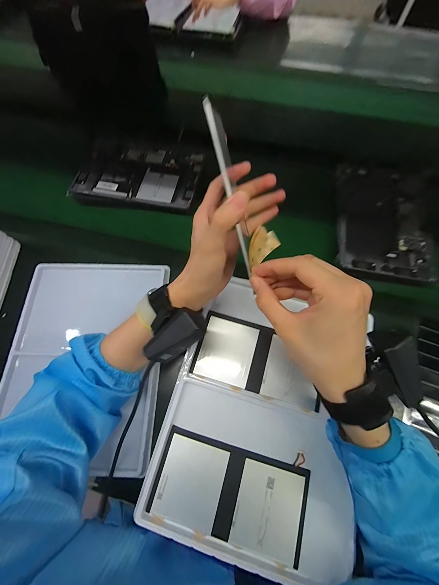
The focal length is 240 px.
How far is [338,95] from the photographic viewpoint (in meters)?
0.684

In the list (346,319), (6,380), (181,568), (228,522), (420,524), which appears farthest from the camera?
(6,380)

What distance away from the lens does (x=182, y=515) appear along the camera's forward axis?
14.34 inches

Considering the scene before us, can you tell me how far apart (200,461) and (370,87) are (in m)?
1.028

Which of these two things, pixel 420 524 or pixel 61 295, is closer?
pixel 420 524

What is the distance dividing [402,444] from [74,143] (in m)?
0.937

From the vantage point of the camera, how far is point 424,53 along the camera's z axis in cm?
73.9

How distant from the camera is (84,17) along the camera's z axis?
20.60 inches

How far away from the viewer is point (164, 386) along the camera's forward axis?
1.251 feet

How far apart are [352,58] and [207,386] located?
1007mm

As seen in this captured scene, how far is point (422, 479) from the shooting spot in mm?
209

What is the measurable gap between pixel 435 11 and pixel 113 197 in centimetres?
228.4

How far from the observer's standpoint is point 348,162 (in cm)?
50.7

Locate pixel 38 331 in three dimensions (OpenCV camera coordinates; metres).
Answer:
(-0.313, 0.067, 0.416)

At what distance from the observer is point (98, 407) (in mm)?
297

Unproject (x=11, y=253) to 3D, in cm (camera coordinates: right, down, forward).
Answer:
(-38.9, -7.3, 45.0)

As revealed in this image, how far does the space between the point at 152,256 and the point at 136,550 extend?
42.7cm

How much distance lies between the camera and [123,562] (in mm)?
228

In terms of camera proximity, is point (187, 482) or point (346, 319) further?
point (187, 482)

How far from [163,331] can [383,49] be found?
108.1cm

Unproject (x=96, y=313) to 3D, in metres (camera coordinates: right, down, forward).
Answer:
(-0.227, 0.039, 0.444)

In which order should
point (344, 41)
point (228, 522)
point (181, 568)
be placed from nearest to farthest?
point (181, 568) → point (228, 522) → point (344, 41)
